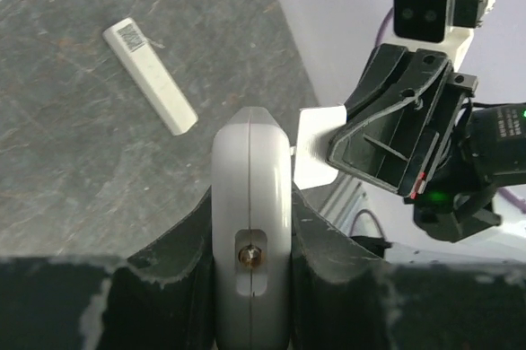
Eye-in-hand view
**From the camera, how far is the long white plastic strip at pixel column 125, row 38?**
~17.3 inches.

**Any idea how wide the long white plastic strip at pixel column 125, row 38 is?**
~1.5 inches.

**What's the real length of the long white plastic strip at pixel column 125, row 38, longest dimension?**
~5.8 inches.

